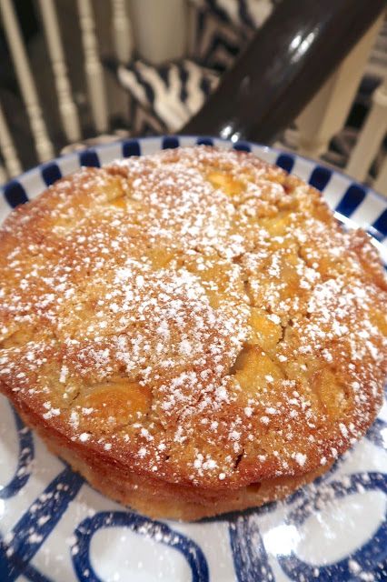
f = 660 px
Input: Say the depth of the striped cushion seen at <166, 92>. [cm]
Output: 208 centimeters.
